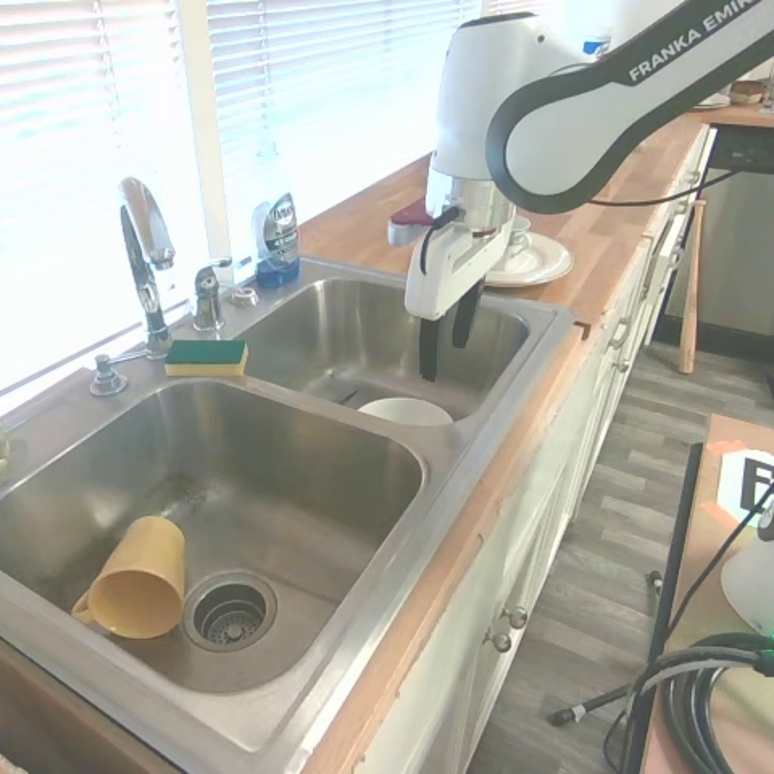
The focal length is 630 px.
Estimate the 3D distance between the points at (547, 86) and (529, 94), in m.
0.013
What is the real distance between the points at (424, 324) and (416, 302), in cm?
6.1
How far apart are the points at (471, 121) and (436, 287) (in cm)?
14.8
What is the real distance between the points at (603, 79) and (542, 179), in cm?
7.5
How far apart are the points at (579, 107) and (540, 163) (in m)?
0.044
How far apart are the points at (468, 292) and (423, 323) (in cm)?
10.0
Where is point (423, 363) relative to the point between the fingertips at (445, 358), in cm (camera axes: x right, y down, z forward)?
-3.3, 0.7, -4.1
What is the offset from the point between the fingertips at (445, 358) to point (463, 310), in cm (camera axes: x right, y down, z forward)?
2.1, -5.7, 0.3
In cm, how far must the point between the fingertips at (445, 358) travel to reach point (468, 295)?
7.7
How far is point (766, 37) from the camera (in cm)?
40.1
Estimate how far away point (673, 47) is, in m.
0.419
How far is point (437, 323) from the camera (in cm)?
65.9
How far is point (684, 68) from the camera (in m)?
0.422
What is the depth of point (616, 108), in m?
0.444
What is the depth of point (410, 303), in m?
0.619
